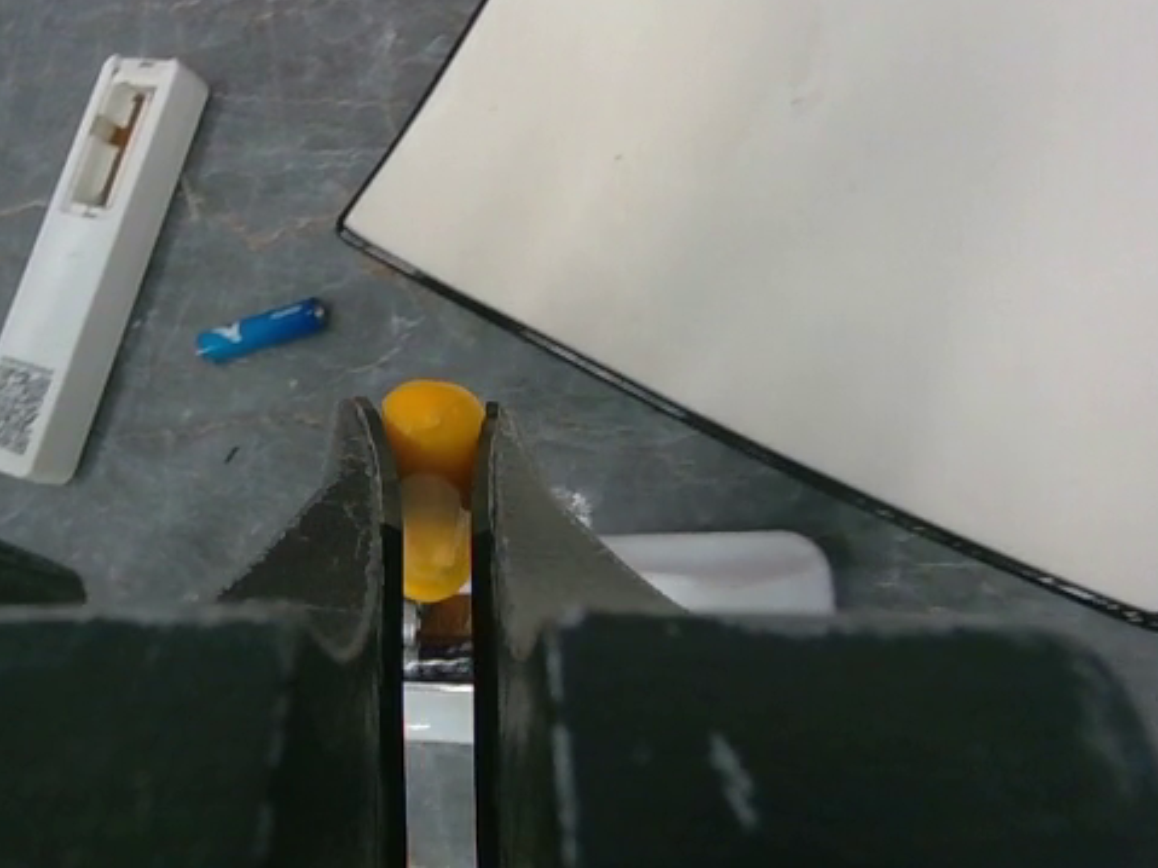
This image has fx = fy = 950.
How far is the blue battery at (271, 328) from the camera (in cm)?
30.5
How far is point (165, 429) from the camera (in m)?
0.30
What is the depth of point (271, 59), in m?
0.33
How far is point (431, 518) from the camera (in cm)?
13.9
